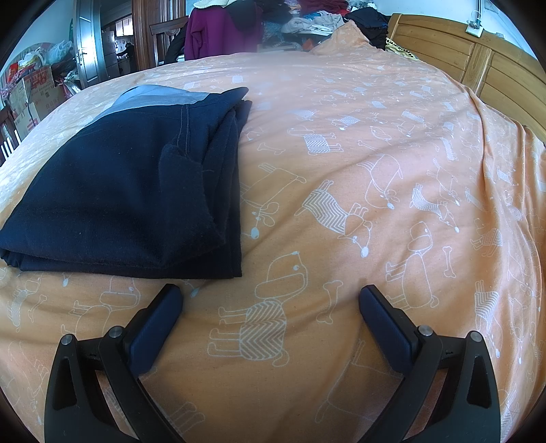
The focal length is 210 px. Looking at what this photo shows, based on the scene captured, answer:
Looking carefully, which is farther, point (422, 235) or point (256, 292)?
point (422, 235)

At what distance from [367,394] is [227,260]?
0.337 ft

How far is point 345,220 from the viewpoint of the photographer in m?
0.140

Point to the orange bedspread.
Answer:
[340,176]

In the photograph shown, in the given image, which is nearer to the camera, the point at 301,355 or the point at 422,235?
the point at 301,355

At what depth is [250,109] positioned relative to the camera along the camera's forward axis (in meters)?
0.256

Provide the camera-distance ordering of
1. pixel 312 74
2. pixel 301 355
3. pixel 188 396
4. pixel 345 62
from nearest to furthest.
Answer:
pixel 188 396, pixel 301 355, pixel 312 74, pixel 345 62

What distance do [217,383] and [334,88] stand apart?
478mm

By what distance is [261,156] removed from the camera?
18.3 cm

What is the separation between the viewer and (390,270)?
11.8cm

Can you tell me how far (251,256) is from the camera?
0.395 feet

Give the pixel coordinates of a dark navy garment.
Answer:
[129, 191]

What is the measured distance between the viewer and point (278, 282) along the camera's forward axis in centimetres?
11.3

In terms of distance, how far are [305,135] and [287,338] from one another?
201mm

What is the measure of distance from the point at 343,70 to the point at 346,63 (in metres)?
0.131

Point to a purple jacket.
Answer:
(222, 30)

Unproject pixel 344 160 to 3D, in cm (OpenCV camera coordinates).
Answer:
(7.0, -6.5, 18.6)

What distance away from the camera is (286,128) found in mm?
225

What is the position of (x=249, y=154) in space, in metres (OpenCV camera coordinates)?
(-0.019, -0.068, 0.184)

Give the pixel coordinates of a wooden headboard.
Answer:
(477, 65)

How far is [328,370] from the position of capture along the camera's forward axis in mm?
85
